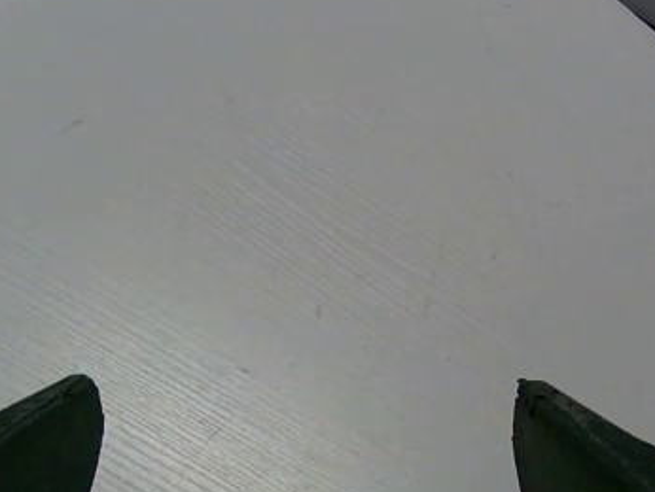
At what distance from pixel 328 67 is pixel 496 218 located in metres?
0.14

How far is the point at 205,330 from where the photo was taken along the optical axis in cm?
36.3

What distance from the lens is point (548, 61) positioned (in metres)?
0.52

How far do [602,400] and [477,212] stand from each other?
0.14 m

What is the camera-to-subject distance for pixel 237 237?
1.271ft

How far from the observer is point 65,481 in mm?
126

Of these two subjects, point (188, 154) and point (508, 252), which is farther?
point (508, 252)

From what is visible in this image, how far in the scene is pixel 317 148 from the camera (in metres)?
0.42

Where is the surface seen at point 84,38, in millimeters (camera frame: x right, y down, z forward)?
(-126, -107, 396)

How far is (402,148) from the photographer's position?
0.45 metres

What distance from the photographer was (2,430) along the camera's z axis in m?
0.11

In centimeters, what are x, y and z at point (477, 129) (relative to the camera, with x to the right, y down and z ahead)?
(9.5, -7.2, 47.5)

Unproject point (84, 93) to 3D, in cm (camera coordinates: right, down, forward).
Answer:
(-12.3, -7.7, 38.4)

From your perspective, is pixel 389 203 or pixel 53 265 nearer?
pixel 53 265

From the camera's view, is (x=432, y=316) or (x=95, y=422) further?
(x=432, y=316)

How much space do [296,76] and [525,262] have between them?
0.575 ft

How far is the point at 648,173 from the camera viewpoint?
20.46 inches

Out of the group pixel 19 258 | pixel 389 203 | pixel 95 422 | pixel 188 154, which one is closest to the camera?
pixel 95 422

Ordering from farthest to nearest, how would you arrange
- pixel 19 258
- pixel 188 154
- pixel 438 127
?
1. pixel 438 127
2. pixel 188 154
3. pixel 19 258

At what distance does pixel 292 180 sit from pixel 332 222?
31 mm

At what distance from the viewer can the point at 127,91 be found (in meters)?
0.39

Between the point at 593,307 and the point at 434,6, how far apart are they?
0.719ft

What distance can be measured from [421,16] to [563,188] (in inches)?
5.65
